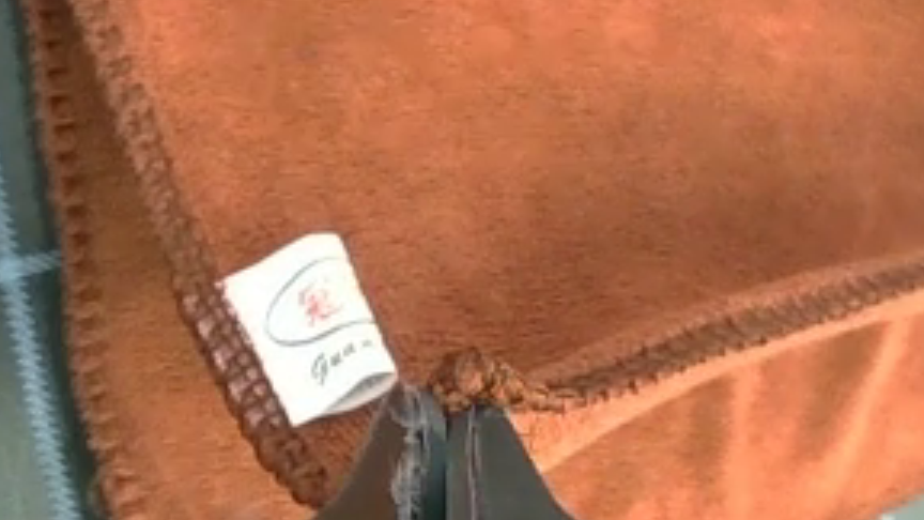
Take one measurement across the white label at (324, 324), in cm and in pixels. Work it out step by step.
Physical size ≈ 1.9 cm
Edges: (261, 357), (367, 303)
Size in the image = √((367 − 261)² + (357 − 303)²) = 119 px
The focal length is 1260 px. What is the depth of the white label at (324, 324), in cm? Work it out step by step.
Distance = focal length × physical size / size in the image = 1260 × 1.9 / 119 = 20.1 cm
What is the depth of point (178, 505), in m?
0.209
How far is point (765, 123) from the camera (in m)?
0.259
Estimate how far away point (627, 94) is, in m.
0.242
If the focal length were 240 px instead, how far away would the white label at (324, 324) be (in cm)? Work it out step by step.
Distance = focal length × physical size / size in the image = 240 × 1.9 / 119 = 3.8 cm
